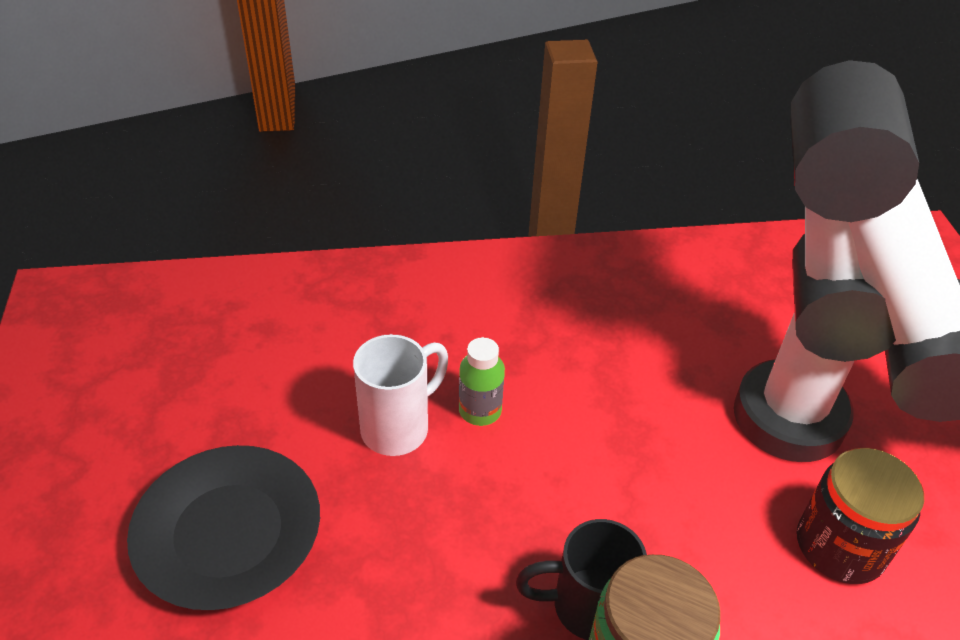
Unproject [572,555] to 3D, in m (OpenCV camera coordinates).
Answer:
(0.080, 0.203, 0.789)

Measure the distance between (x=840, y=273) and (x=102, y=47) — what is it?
2527 mm

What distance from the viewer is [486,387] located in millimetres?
894

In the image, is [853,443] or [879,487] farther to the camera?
[853,443]

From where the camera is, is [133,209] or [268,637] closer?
[268,637]

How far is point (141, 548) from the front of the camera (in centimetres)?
81.3

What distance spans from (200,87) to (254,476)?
2.338 m

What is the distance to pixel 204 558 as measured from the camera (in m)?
0.820

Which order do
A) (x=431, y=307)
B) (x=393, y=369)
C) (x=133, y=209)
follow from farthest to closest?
1. (x=133, y=209)
2. (x=431, y=307)
3. (x=393, y=369)

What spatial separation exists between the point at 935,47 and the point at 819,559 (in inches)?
122.73

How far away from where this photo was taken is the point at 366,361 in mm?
886

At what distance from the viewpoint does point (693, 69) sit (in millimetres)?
3194

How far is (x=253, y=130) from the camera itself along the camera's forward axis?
2864 mm

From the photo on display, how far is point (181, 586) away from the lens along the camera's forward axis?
0.792 metres

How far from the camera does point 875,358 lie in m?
1.018

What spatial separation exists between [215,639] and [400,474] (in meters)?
0.223

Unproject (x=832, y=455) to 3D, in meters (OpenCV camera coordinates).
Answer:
(0.355, 0.136, 0.924)
